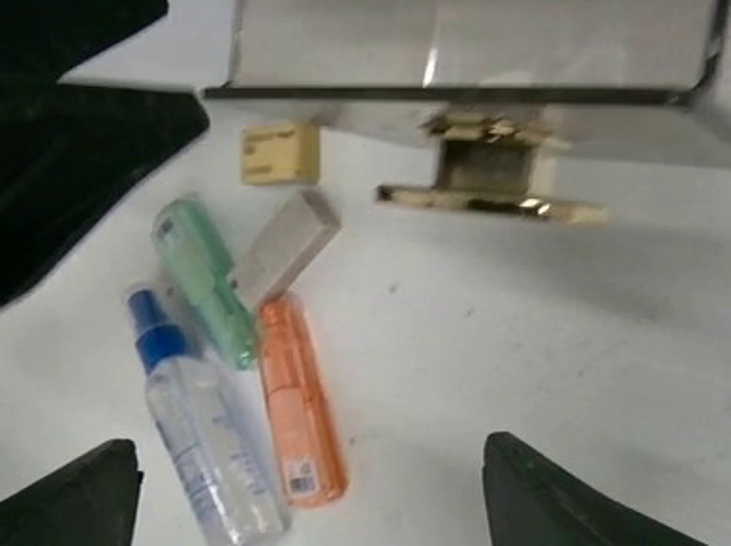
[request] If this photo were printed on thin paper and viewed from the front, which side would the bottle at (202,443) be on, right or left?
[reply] left
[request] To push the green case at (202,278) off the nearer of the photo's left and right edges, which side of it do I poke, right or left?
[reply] right
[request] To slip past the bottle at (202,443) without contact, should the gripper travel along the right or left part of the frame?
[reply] right
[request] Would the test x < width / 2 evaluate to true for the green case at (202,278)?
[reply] yes
